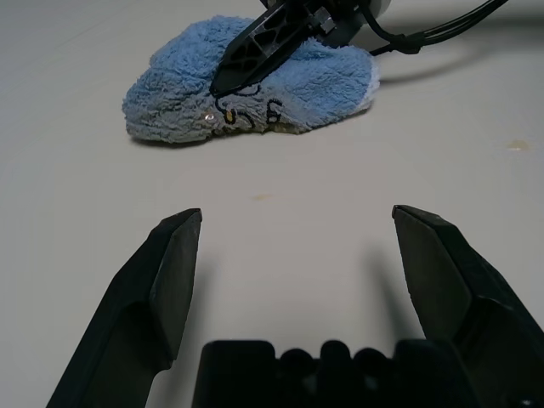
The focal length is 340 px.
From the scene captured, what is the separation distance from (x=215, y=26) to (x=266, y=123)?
70mm

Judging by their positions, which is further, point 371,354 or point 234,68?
point 234,68

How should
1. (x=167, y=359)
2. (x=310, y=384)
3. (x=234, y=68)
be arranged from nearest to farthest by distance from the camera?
(x=310, y=384) < (x=167, y=359) < (x=234, y=68)

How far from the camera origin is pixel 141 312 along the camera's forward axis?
0.071 metres

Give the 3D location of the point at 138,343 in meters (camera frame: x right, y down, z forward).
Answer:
(-0.029, 0.030, 0.073)

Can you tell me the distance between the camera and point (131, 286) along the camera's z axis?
73 millimetres

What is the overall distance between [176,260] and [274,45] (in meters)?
0.165

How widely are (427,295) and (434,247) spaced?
0.015m

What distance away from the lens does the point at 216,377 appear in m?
0.060

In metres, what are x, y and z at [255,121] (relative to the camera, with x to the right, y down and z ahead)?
(-0.011, -0.054, 0.214)

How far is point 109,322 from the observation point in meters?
0.065

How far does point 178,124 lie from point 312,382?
18.7cm

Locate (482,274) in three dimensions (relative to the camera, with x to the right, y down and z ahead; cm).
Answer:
(5.4, 1.7, 8.5)

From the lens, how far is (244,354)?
63 millimetres

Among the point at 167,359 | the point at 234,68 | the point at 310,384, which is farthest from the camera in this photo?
the point at 234,68

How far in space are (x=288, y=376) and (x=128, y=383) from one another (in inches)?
1.34

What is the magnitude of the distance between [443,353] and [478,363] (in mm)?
31

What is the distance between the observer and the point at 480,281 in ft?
0.271

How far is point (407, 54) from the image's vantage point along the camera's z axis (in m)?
0.263

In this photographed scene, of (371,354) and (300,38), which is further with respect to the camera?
(300,38)

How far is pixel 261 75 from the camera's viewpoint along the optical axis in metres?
0.208

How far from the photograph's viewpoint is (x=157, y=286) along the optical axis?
0.246 feet

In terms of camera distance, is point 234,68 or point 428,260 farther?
point 234,68
